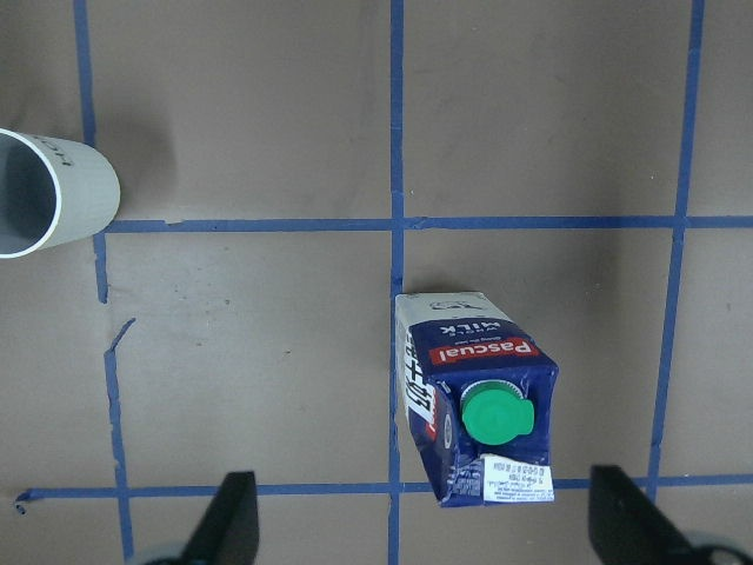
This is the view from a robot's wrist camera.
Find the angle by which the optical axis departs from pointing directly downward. 11°
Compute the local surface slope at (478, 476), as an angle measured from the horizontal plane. 24°
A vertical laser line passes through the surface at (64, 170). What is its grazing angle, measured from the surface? 0°
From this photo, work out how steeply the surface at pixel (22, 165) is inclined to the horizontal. 80°
